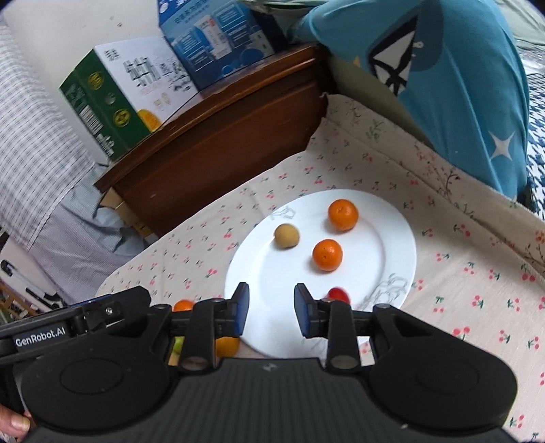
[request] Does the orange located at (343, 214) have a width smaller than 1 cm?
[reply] no
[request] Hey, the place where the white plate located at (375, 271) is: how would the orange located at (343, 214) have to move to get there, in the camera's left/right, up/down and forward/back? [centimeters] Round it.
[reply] right by 2 cm, then down by 5 cm, then back by 4 cm
